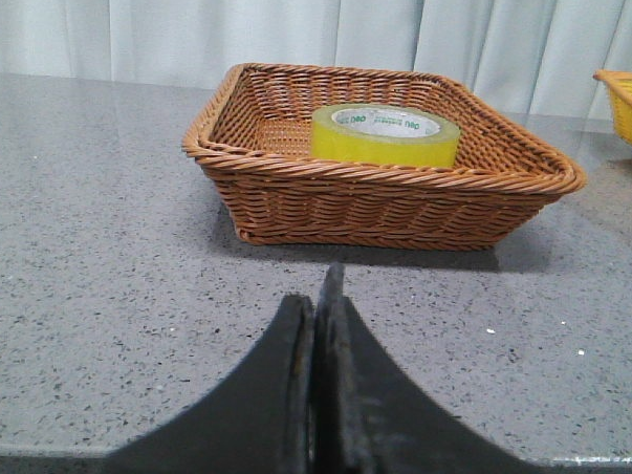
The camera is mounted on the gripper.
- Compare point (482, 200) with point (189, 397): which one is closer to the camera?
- point (189, 397)
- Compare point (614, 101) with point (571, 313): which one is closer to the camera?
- point (571, 313)
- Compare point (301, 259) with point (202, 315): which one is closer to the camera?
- point (202, 315)
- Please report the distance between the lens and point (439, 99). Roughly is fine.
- about 549 millimeters
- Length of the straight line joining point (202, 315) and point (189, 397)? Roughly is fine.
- about 56 millimeters
